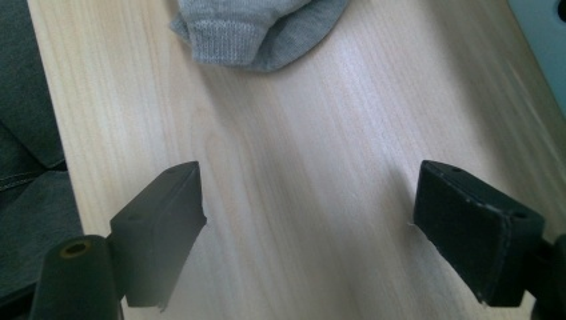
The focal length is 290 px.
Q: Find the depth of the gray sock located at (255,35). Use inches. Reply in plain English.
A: The z-distance from the camera to the gray sock located at (255,35) is 4.3 inches.
